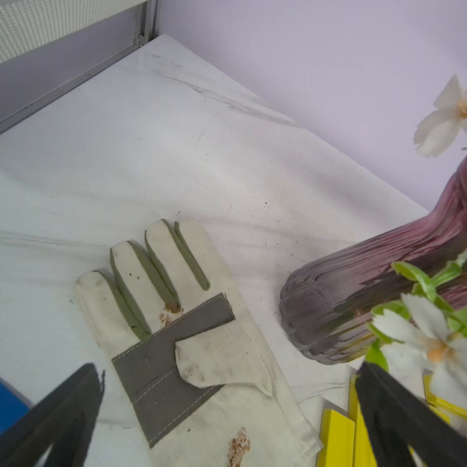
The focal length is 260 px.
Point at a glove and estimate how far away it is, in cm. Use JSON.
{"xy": [173, 326], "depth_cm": 25.6}
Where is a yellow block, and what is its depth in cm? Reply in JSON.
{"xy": [336, 430], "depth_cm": 26.0}
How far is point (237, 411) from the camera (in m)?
0.25
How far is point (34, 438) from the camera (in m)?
0.07
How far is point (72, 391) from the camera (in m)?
0.08
